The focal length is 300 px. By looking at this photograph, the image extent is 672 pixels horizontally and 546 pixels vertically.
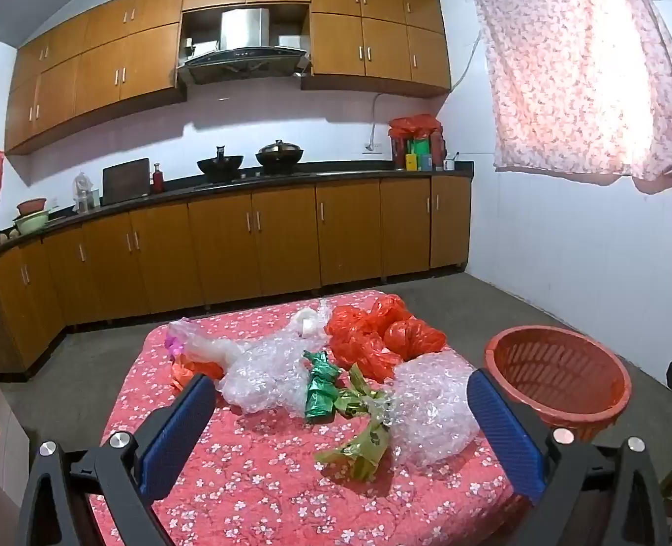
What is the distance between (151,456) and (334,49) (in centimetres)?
223.4

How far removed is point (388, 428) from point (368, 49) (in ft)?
7.406

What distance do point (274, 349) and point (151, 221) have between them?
5.116 ft

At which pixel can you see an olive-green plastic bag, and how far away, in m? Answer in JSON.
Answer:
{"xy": [363, 447], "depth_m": 0.228}

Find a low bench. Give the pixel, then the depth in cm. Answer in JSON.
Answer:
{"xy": [264, 518], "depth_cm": 20.1}

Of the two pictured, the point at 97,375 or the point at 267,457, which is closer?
the point at 267,457

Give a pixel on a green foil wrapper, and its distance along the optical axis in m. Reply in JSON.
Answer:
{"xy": [321, 385], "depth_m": 0.350}

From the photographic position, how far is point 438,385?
0.967 feet

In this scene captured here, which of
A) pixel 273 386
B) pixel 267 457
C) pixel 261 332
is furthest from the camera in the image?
pixel 261 332

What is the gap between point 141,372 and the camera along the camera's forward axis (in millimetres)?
423

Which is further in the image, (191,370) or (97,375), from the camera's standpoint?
(97,375)

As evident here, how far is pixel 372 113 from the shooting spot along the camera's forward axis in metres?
2.211

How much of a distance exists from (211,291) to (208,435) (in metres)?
1.557

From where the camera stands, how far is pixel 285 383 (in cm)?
33.3

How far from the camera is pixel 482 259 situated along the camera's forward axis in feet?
6.670

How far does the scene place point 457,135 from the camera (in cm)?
203.6

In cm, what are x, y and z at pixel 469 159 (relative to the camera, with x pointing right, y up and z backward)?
(97.8, 85.3, -197.7)

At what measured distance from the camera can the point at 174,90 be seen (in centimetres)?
151.1

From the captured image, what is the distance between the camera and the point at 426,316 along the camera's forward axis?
5.317 ft

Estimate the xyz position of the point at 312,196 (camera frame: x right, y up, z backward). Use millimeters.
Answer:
(-138, 454, -1744)
